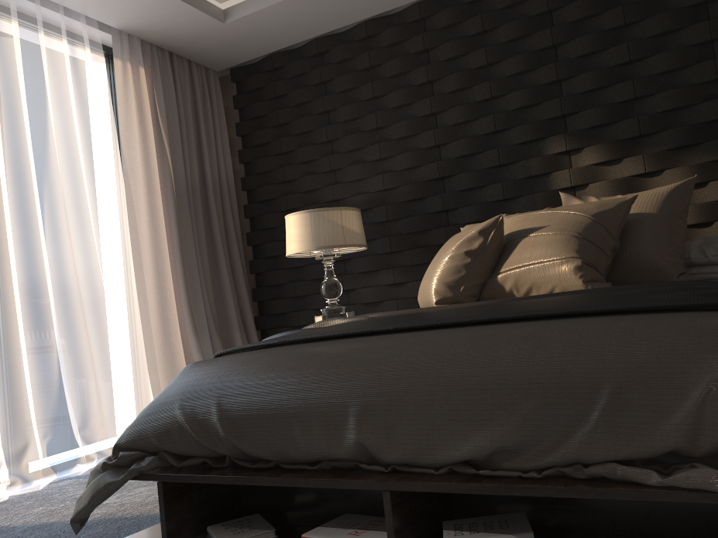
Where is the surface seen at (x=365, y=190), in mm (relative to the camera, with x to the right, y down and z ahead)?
(43, -510, 4411)

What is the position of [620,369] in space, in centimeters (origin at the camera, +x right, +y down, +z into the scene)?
(55, 22, 140)

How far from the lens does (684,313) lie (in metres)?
1.54

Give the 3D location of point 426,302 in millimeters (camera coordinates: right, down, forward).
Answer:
(294, 145, 2955)

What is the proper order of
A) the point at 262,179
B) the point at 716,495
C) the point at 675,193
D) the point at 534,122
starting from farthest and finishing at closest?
the point at 262,179
the point at 534,122
the point at 675,193
the point at 716,495

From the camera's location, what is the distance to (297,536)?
210 cm

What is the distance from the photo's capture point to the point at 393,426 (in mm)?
1682

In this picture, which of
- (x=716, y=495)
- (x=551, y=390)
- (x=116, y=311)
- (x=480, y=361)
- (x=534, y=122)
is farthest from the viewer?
(x=116, y=311)

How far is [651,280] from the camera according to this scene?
8.75 ft

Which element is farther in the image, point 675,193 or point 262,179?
point 262,179

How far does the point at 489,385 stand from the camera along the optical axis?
1553 mm

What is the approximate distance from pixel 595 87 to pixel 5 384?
10.7ft

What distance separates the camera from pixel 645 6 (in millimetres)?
3352

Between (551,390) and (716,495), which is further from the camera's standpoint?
(551,390)

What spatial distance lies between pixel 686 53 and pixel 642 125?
16.1 inches

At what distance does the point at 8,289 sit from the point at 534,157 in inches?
108

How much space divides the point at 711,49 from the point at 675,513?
2.57 metres

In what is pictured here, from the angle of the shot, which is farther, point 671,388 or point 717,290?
point 717,290

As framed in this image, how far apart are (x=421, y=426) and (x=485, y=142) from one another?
2594 mm

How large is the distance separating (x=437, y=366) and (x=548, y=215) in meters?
1.33

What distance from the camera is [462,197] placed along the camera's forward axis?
400 centimetres

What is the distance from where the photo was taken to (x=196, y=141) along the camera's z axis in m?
4.86

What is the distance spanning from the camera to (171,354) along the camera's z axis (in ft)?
14.0
